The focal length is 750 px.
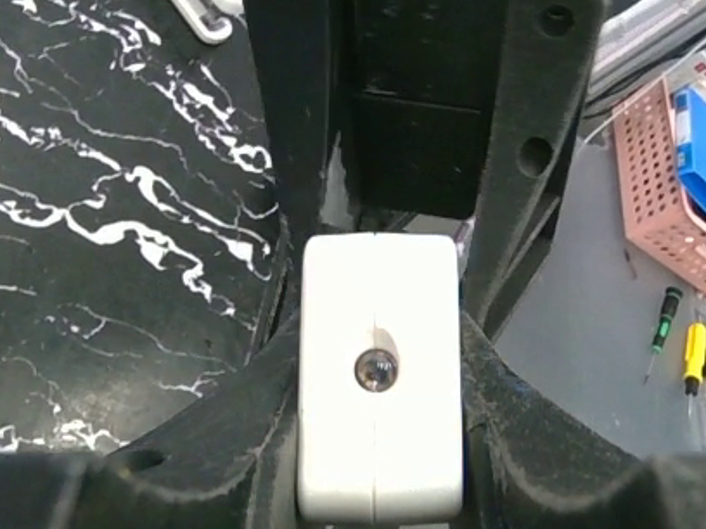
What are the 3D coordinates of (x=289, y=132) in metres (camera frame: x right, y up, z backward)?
(-0.016, 0.033, -0.187)

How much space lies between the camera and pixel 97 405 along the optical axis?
1.350 feet

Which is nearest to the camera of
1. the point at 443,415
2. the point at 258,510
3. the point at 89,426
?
the point at 258,510

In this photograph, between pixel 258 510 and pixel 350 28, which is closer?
pixel 258 510

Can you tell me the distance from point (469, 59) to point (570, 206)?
62.6 cm

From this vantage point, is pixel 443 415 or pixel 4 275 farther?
pixel 4 275

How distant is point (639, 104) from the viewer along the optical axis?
874 millimetres

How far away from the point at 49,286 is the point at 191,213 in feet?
0.346

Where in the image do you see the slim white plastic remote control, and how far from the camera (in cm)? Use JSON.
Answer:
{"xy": [381, 433], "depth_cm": 9.2}

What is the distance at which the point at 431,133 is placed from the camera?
0.204m

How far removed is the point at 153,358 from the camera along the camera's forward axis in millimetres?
440

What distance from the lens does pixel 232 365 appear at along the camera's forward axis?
1.538ft

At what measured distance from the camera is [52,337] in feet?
1.347

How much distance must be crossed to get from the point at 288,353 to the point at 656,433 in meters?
0.687

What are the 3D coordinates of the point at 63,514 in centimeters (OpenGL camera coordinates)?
(-1.4, -1.2, -3.8)

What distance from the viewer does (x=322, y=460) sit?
0.091 metres

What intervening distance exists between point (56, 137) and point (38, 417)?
0.550ft

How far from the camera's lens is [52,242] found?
430mm
